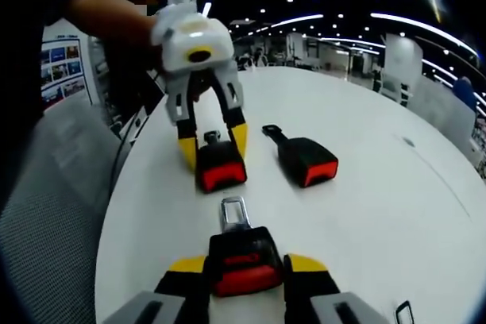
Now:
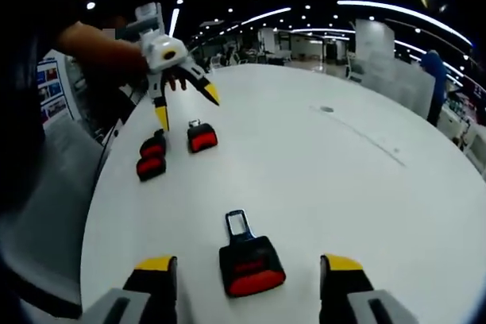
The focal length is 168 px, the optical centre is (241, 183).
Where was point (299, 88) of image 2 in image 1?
[365, 105]
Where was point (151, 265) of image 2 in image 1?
on the gripper
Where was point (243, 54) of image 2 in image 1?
[271, 57]
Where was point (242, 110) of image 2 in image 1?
[329, 124]
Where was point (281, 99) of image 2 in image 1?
[360, 117]
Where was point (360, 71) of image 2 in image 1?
[391, 89]
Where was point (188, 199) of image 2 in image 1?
hidden
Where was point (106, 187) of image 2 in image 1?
[129, 221]
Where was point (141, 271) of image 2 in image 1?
on the gripper
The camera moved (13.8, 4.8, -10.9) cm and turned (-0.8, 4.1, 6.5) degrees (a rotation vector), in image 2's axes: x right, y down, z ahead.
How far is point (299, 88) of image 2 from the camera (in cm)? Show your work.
Same point in image 1: (365, 105)
Lens distortion: too large to triangulate
Depth ≈ 54.6 cm
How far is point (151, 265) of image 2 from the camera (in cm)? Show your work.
Same point in image 1: it moves with the camera, so can't triangulate
Depth ≈ 8.4 cm
